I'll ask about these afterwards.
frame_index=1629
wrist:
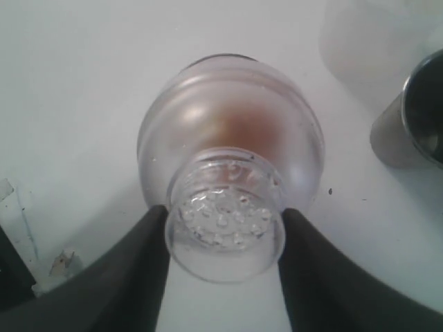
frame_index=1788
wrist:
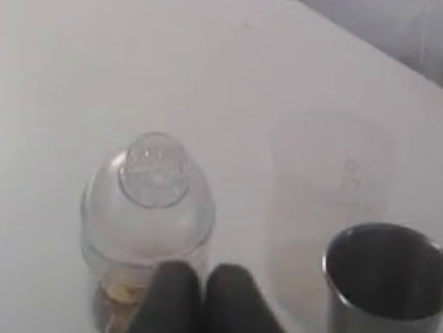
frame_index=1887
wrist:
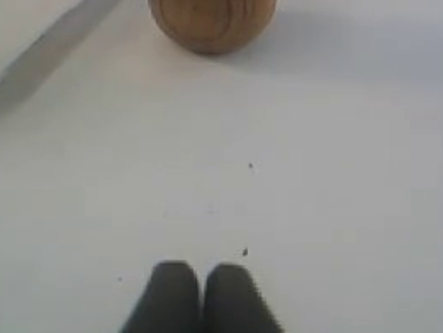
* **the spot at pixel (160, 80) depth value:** 45.9 centimetres
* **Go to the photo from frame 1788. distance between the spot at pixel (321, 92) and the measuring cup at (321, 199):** 19.4 centimetres
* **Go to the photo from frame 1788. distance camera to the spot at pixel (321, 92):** 96.8 centimetres
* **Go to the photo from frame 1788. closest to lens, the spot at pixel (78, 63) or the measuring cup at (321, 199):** the measuring cup at (321, 199)
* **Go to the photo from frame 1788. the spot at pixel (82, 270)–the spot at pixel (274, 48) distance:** 43.8 centimetres
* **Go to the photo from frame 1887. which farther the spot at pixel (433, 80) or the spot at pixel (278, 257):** the spot at pixel (433, 80)
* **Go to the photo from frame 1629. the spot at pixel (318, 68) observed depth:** 35.5 centimetres
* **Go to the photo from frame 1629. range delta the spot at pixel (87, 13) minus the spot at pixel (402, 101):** 17.3 centimetres
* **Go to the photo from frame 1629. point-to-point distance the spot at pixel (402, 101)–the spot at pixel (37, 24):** 40.0 centimetres
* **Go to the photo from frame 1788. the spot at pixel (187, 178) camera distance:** 51.5 centimetres
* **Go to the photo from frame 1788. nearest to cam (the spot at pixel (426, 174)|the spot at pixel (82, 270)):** the spot at pixel (82, 270)
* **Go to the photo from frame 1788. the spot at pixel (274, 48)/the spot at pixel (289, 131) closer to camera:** the spot at pixel (289, 131)
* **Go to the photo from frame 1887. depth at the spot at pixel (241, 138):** 41.8 centimetres
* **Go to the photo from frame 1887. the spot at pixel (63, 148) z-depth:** 40.8 centimetres
